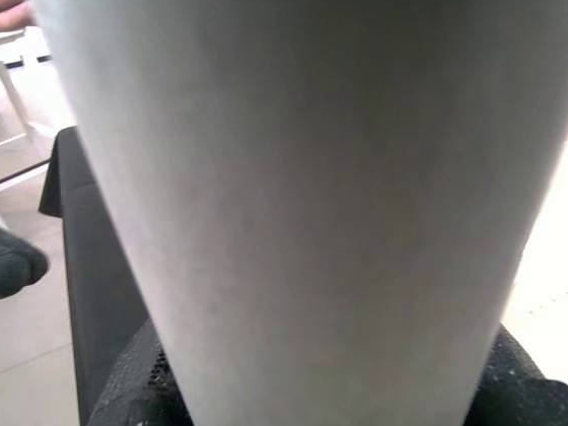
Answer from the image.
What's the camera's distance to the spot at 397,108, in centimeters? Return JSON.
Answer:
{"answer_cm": 3.8}
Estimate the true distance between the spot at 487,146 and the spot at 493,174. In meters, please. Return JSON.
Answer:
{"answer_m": 0.004}
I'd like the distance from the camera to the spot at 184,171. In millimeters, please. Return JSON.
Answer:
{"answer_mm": 42}
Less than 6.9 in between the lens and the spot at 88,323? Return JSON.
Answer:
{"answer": false}
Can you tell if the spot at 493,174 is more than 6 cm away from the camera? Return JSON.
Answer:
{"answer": false}
